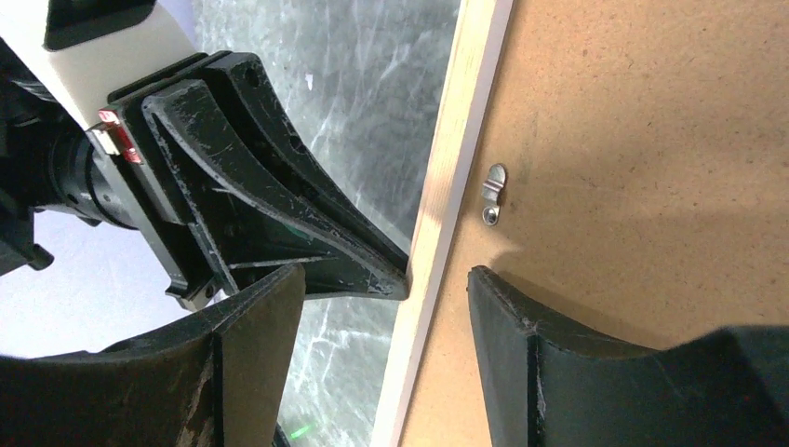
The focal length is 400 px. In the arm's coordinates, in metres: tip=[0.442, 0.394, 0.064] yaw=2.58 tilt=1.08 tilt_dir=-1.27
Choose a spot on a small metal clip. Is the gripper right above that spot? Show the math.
Small metal clip: at (494, 183)
Where the gripper would land: (447, 256)
Gap right in the picture ≈ 0.020 m
Gap up in the picture ≈ 0.032 m
Picture right, in the arm's axes = (cos(yaw), sin(yaw)) = (cos(2.58), sin(2.58)) = (-0.846, 0.533)
Picture up, in the arm's axes = (-sin(yaw), cos(yaw)) = (-0.533, -0.846)
Move = gap right × picture right + gap up × picture up = 0.020 × (-0.846, 0.533) + 0.032 × (-0.533, -0.846) = (-0.034, -0.016) m
New position = tip + move = (0.442, 0.394) + (-0.034, -0.016) = (0.408, 0.378) m
Distance to move = √((-0.034)² + (-0.016)²) = 0.038 m
Lined up (within 0.02 m)? 0.038 ≥ 0.02, so no
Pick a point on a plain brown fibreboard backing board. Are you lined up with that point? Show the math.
Plain brown fibreboard backing board: at (636, 128)
Where the gripper would land: (447, 256)
Gap right in the picture ≈ 0.065 m
Gap up in the picture ≈ 0.053 m
Picture right, in the arm's axes = (cos(yaw), sin(yaw)) = (cos(2.58), sin(2.58)) = (-0.846, 0.533)
Picture up, in the arm's axes = (-sin(yaw), cos(yaw)) = (-0.533, -0.846)
Move = gap right × picture right + gap up × picture up = 0.065 × (-0.846, 0.533) + 0.053 × (-0.533, -0.846) = (-0.083, -0.010) m
New position = tip + move = (0.442, 0.394) + (-0.083, -0.010) = (0.359, 0.384) m
Distance to move = √((-0.083)² + (-0.010)²) = 0.084 m
Lined up (within 0.02 m)? 0.084 ≥ 0.02, so no
